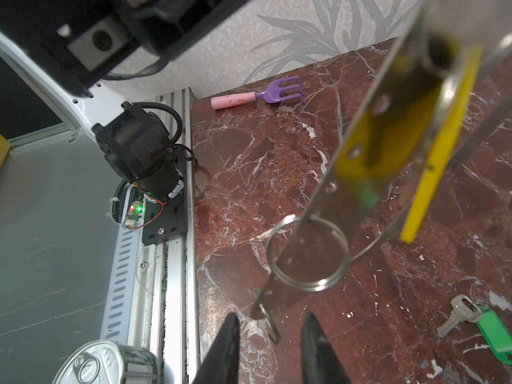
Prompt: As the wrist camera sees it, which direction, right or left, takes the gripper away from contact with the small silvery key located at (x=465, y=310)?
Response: left

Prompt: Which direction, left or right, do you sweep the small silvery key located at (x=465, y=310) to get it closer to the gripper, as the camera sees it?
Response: left

